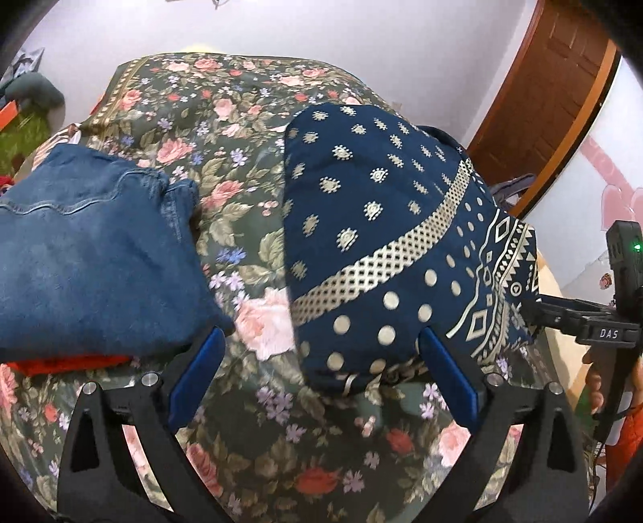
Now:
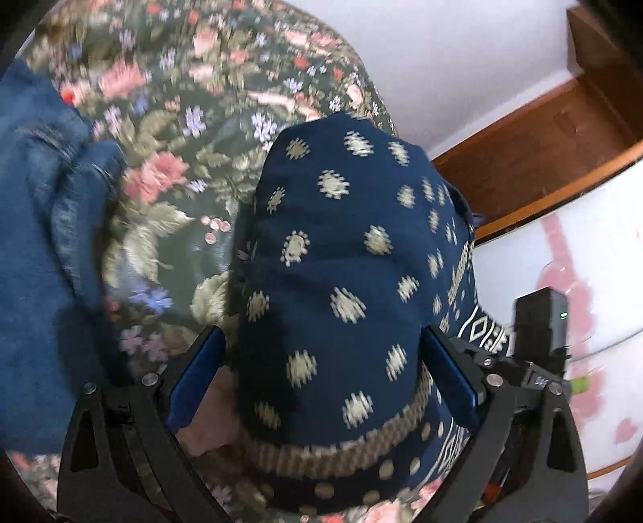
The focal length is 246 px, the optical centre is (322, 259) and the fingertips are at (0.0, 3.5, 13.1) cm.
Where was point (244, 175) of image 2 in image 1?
[280, 175]
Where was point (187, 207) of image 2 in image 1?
[247, 201]
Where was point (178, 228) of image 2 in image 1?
[243, 213]
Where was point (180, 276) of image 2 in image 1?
[249, 238]
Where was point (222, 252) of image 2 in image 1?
[276, 218]
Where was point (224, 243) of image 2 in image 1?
[275, 213]
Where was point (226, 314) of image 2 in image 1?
[283, 251]
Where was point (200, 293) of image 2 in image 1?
[263, 243]
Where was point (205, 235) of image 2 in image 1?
[262, 212]
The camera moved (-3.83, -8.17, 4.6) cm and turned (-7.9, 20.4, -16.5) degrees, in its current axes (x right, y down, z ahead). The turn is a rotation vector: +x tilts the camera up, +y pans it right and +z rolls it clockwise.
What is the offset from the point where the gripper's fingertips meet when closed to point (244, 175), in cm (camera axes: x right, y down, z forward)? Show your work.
Same point in image 1: (280, 175)
Lens distortion: small
With the camera's turn undone = (280, 175) rotated by (7.9, -20.4, 16.5) degrees = (212, 97)
Shift in y = 97 - 175 = -78 px
Pixels from centre = 97 - 259 = -162 px
Depth = (focal length * move down - pixels from centre * move ahead) / shift = (246 * (-8.17) - (-162) * 4.6) / (-78) = (-2009.82 - (-745.2)) / (-78) = -1264.62 / (-78) = 16.2 cm
Right of the camera: about -5.6 cm
Down from the camera: about -6.0 cm
Offset = (right, down, depth) - fingertips = (-5.6, -6.0, 16.2) - (0.0, 3.5, 13.1) = (-5.6, -9.5, 3.1) cm
If I closed now, would that point be between the fingertips? no
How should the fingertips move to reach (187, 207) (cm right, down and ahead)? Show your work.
Same point in image 1: (247, 201)
Lens distortion: noticeable, but triangulation still works here
With the camera's turn undone = (247, 201) rotated by (7.9, -20.4, 16.5) degrees = (160, 110)
Shift in y = 110 - 207 = -97 px
Pixels from centre = 110 - 259 = -149 px
Depth = (focal length * move down - pixels from centre * move ahead) / shift = (246 * (-8.17) - (-149) * 4.6) / (-97) = (-2009.82 - (-685.4)) / (-97) = -1324.42 / (-97) = 13.7 cm
Right of the camera: about -8.6 cm
Down from the camera: about -3.3 cm
Offset = (right, down, depth) - fingertips = (-8.6, -3.3, 13.7) - (0.0, 3.5, 13.1) = (-8.6, -6.8, 0.6) cm
If I closed now, would that point be between the fingertips? no
